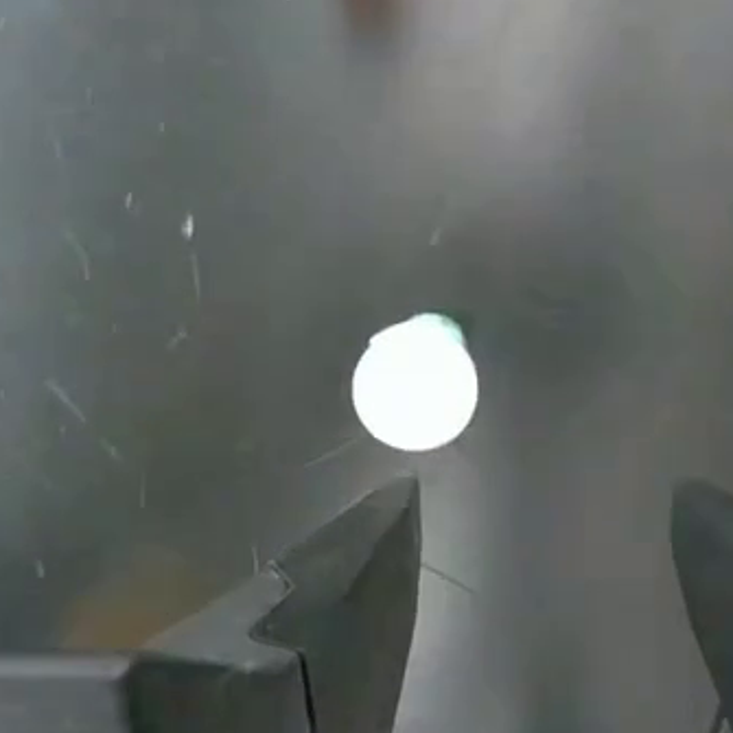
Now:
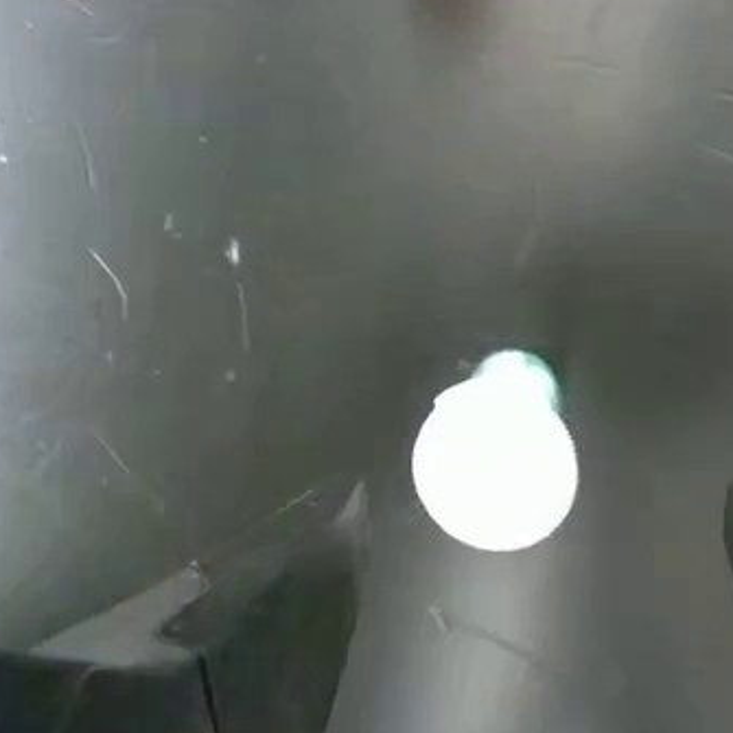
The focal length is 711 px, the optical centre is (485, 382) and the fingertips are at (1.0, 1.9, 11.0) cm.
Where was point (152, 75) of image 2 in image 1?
[112, 68]
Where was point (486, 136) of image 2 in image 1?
[407, 132]
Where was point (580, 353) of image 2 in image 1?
[484, 321]
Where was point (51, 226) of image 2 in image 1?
[17, 199]
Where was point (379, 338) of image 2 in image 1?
[313, 302]
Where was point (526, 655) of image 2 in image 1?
[458, 583]
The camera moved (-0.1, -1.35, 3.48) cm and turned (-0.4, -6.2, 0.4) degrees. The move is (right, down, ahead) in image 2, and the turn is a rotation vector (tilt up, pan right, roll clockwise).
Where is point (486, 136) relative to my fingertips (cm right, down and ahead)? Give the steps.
Same point in image 1: (407, 132)
Lens distortion: small
Corrected for the turn = (407, 132) rotated by (0.4, 6.2, -0.4) degrees = (482, 128)
Shift in y = 128 - 136 = -8 px, too small to triangulate
Estimated depth ≈ 16.9 cm
Right of the camera = (x - centre x) × depth / focal length = (486 - 485) × 16.9 / 711 = 0.0 cm
Down from the camera = (y - centre y) × depth / focal length = (136 - 382) × 16.9 / 711 = -5.8 cm
From the fingertips = (right, down, depth) - fingertips = (0.0, -5.8, 16.9) - (1.0, 1.9, 11.0) = (-1.0, -7.7, 5.9) cm
Would the fingertips close on that exact spot? no
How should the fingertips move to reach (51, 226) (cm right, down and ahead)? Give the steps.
Same point in image 1: (17, 199)
Lens distortion: small
Corrected for the turn = (17, 199) rotated by (0.4, 6.2, -0.4) degrees = (118, 208)
Shift in x = 118 - 51 = 67 px
Pixels from centre = 118 - 485 = -367 px
Depth = (focal length × move right - pixels from centre × move ahead) / shift = (711 × (-0.1) - (-367) × 3.48) / 67 = (-71.1 - (-1277.16)) / 67 = 1206.06 / 67 = 18.0 cm
Right of the camera ≈ -11.1 cm
Down from the camera ≈ -4.0 cm
From the fingertips = (right, down, depth) - fingertips = (-11.1, -4.0, 18.0) - (1.0, 1.9, 11.0) = (-12.1, -5.9, 7.0) cm
Would the fingertips close on that exact spot? no
